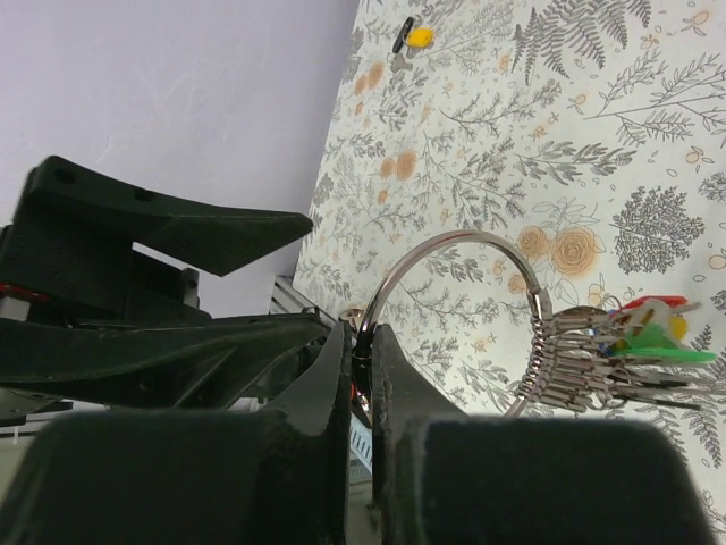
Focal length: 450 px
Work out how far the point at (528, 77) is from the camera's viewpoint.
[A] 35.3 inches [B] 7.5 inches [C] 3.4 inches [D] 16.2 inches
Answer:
[D]
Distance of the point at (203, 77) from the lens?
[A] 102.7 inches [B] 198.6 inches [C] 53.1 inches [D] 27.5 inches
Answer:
[D]
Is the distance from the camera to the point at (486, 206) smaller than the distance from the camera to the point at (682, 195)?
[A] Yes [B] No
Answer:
[B]
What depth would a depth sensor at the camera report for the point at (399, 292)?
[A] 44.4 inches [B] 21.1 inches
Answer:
[B]
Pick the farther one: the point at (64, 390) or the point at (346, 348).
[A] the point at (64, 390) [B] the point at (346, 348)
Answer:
[A]
